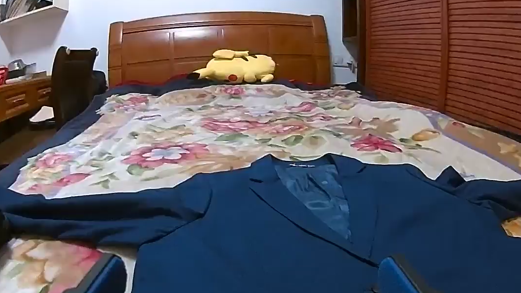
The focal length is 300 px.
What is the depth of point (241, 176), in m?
0.538
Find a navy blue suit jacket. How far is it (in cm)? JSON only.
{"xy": [257, 285], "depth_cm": 27.8}
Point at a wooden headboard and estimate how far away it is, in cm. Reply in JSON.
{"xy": [217, 40], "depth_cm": 180.8}
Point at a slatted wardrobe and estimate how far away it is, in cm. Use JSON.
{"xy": [477, 1], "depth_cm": 74.3}
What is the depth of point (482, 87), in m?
0.831
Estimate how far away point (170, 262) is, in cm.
29.9
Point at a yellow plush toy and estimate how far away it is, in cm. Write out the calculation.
Position in the image: (237, 67)
Edges: (206, 64), (275, 71)
Apparent span = sqrt((275 - 206)^2 + (71 - 64)^2) = 69 px
Real span ≈ 40.0 cm
Depth = focal length * real span / apparent span = 300 * 40.0 / 69 = 173.9 cm
